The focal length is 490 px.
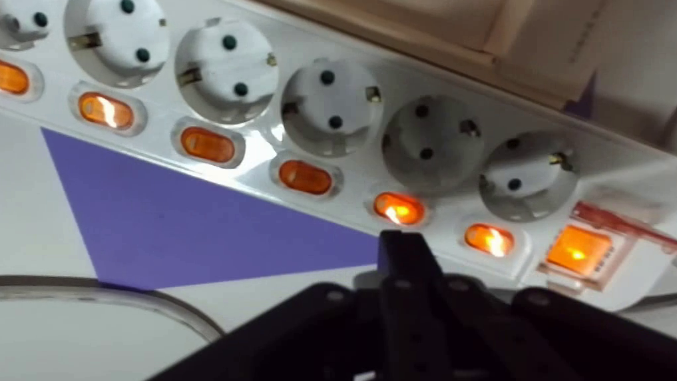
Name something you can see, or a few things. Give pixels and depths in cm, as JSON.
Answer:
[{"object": "glowing switch", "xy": [399, 208], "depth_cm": 20.7}]

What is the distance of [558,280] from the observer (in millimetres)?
218

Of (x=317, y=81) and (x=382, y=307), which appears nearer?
(x=382, y=307)

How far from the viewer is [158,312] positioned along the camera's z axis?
26.5cm

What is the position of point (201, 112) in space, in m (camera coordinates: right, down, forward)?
(-0.055, -0.031, 0.194)

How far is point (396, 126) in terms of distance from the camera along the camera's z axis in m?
0.20

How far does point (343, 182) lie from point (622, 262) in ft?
0.41

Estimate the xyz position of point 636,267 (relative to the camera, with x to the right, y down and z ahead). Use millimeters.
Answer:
(128, 33, 215)

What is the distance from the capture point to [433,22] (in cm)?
21.2

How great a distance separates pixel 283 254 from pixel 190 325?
6.9cm

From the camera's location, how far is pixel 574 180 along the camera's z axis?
202 mm

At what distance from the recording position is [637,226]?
0.21m

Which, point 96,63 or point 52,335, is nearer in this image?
point 96,63

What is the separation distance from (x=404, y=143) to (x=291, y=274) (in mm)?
101

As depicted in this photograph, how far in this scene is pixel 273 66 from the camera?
192 mm

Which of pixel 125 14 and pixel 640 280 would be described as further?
pixel 640 280

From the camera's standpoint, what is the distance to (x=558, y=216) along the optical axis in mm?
206

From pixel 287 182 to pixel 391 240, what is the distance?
6.1 centimetres
